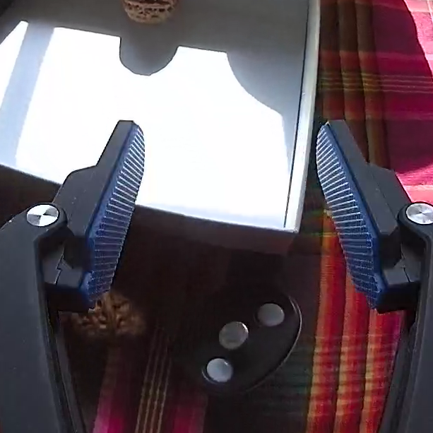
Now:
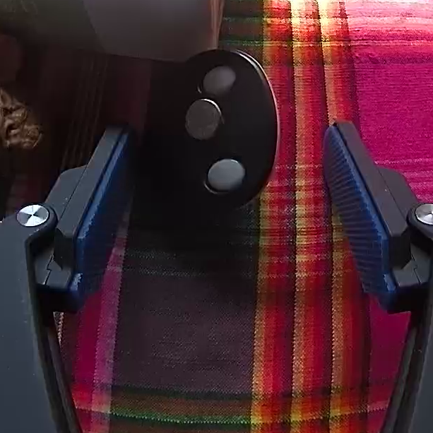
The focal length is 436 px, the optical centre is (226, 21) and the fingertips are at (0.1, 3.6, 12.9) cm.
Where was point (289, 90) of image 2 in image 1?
[342, 276]
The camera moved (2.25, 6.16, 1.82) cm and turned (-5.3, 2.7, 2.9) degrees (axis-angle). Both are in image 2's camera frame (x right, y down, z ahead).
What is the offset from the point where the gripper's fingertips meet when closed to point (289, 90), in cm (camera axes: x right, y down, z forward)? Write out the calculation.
Match in image 1: (342, 276)
Lens distortion: too large to triangulate
Depth ≈ 13.6 cm
Right of the camera = (x - centre x) · depth / focal length = (289 - 226) · 13.6 / 436 = 2.0 cm
Down from the camera = (y - centre y) · depth / focal length = (90 - 21) · 13.6 / 436 = 2.2 cm
Offset = (right, down, depth) - fingertips = (2.0, 2.2, 13.6) - (0.1, 3.6, 12.9) = (1.9, -1.4, 0.7) cm
If I closed now, would that point be between the fingertips? maybe
